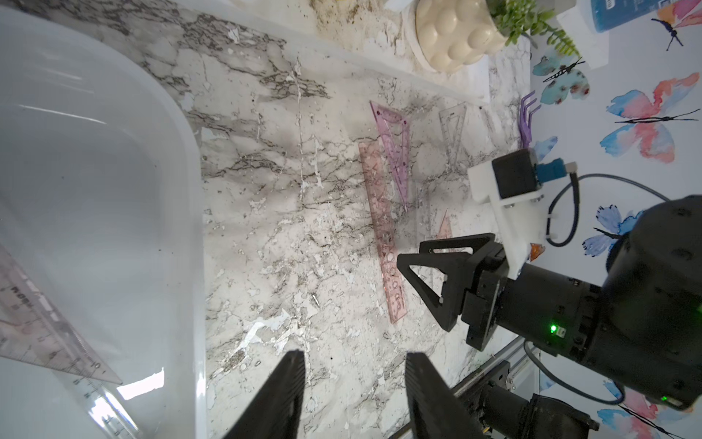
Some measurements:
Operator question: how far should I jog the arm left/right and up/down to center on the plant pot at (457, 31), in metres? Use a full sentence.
To line the gripper up with the plant pot at (457, 31), it should move 0.116 m to the right and 0.144 m up.

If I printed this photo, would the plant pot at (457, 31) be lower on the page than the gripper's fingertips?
No.

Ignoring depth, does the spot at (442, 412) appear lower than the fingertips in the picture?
Yes.

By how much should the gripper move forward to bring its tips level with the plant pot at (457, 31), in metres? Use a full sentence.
The along-axis distance from the fingertips to the plant pot at (457, 31) works out to 0.275 m.

